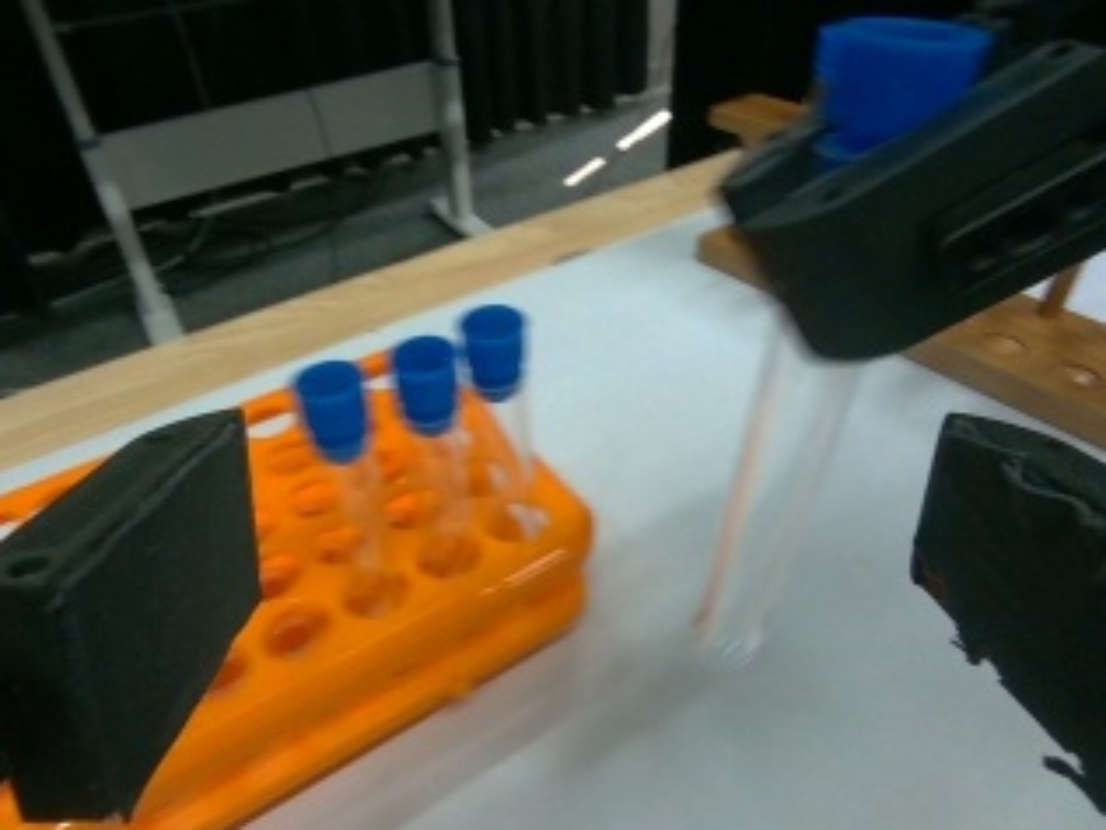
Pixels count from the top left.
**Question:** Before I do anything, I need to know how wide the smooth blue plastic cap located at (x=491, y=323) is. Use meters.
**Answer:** About 0.013 meters

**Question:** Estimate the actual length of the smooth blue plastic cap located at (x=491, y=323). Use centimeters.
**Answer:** About 2.3 centimeters

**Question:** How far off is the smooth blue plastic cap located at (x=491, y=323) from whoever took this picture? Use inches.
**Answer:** About 7.1 inches

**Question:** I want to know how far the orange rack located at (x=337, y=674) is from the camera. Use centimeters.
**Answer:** About 18.9 centimeters

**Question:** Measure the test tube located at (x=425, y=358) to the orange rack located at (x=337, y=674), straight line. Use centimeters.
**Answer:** About 8.3 centimeters

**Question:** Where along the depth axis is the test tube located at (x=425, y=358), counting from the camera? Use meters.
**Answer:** About 0.170 meters

